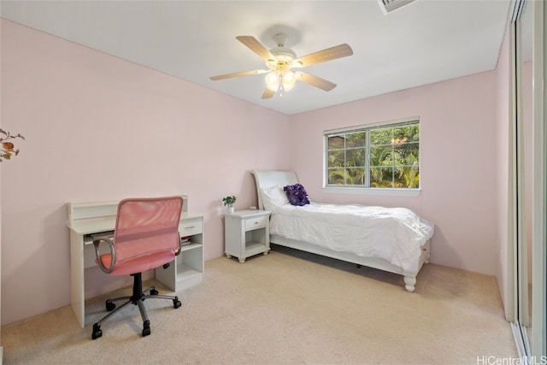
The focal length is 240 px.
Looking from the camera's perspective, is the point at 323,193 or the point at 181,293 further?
the point at 323,193

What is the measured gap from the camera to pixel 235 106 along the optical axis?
373 centimetres

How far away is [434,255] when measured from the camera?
3.17 meters

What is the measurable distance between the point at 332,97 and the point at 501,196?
2412 millimetres

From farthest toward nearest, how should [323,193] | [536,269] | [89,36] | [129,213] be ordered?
[323,193]
[89,36]
[129,213]
[536,269]

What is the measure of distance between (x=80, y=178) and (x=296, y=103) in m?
3.07

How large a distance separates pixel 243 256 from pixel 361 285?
59.5 inches

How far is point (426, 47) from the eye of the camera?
7.48 feet

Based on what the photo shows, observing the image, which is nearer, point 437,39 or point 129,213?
point 129,213

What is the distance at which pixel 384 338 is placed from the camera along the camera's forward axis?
5.67ft

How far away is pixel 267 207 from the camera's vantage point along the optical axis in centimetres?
373

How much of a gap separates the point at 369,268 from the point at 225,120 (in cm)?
285

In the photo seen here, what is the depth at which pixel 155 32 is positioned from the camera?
205 cm

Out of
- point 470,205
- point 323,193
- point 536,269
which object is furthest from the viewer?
point 323,193

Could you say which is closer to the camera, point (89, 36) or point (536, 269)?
point (536, 269)

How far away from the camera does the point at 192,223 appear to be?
8.63 ft

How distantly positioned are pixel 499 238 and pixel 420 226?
70cm

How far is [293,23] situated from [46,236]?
9.07 ft

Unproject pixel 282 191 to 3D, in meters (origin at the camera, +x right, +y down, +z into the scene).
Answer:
(0.15, 0.16, 4.03)

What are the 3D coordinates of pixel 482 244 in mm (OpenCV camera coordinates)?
(2478, 740, 2840)

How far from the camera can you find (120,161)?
100.0 inches

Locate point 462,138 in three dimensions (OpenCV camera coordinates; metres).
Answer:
(2.34, -0.55, 2.97)

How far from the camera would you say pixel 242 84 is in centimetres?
319
